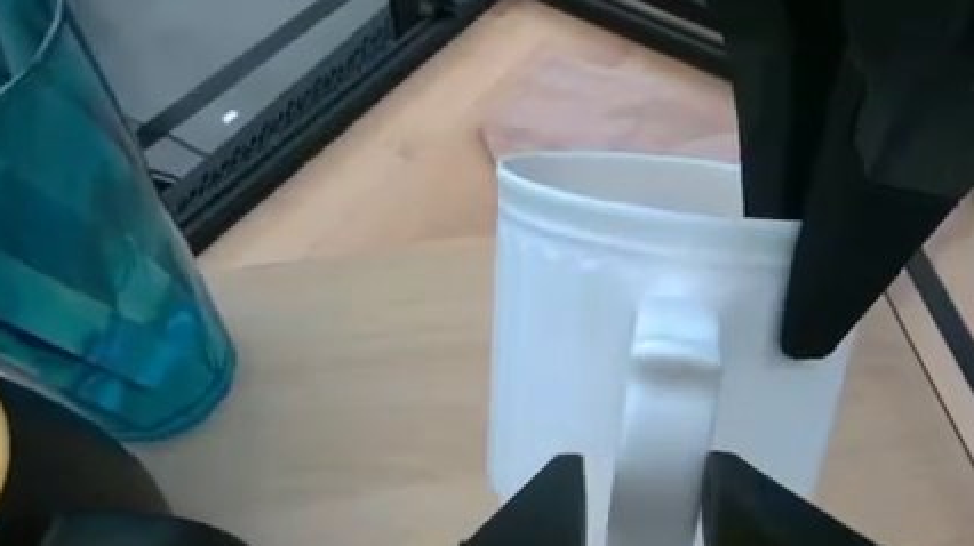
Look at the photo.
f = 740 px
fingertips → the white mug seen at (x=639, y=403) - 14mm
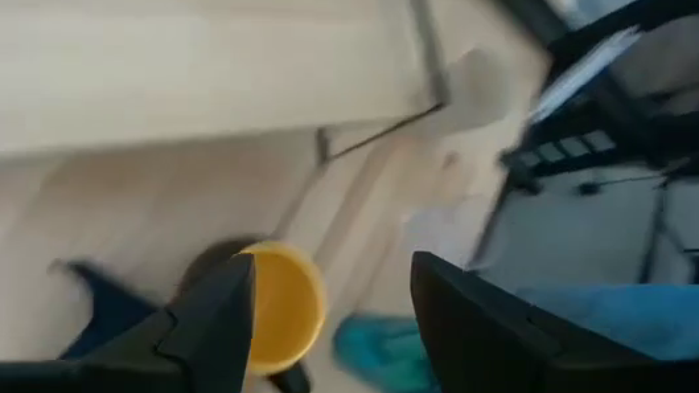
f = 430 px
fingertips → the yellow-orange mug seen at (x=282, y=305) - 222mm
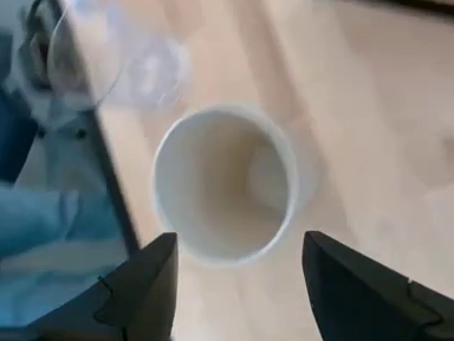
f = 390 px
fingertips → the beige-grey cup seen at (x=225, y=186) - 150mm
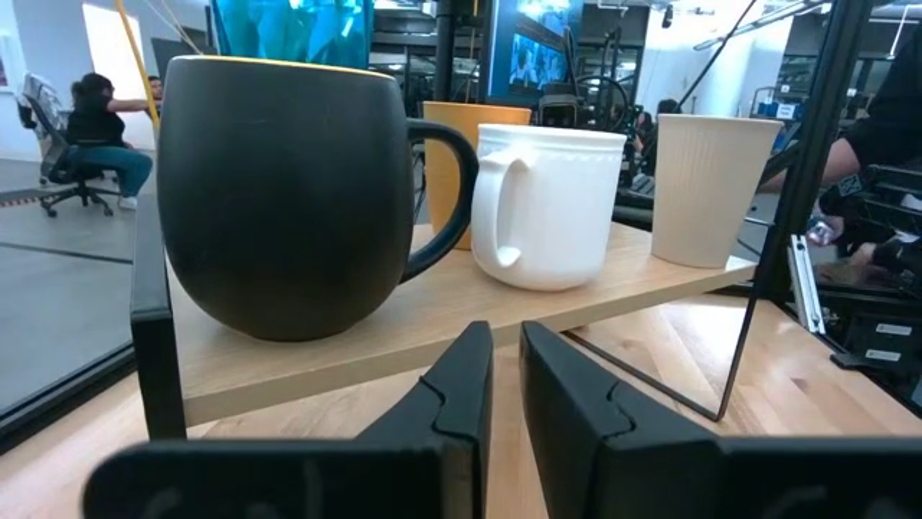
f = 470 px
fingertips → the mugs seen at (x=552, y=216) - 142mm
